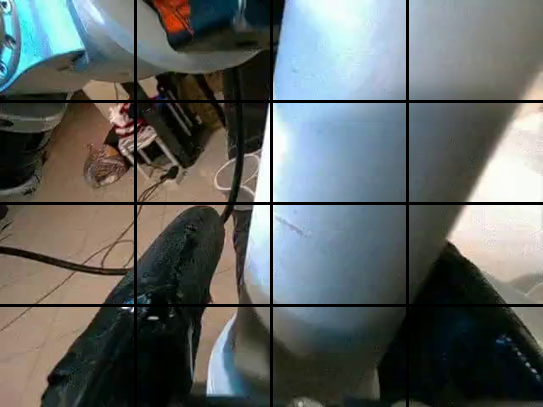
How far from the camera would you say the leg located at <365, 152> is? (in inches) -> approximately 2.2 inches
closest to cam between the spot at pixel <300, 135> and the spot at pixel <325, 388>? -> the spot at pixel <300, 135>
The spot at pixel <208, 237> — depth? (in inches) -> approximately 3.5 inches
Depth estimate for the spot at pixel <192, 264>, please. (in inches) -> approximately 3.1 inches
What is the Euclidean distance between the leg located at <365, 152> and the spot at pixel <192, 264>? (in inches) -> approximately 1.9 inches
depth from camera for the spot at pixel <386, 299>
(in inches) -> approximately 2.8 inches
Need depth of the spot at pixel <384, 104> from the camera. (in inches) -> approximately 2.1 inches
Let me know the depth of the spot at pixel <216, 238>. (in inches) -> approximately 3.7 inches
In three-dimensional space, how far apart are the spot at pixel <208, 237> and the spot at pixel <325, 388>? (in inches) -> approximately 1.9 inches
